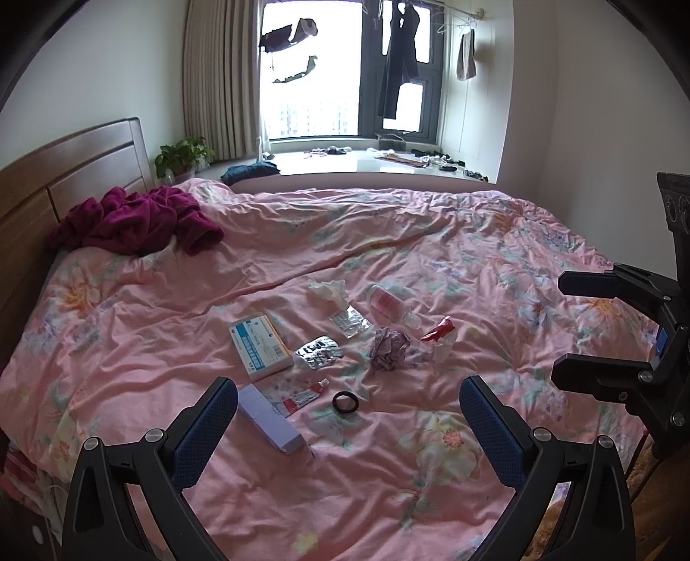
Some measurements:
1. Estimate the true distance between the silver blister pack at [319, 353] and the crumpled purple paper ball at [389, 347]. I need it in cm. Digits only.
10.9
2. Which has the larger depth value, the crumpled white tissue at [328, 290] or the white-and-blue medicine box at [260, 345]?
crumpled white tissue
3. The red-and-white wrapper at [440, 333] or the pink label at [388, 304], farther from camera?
pink label
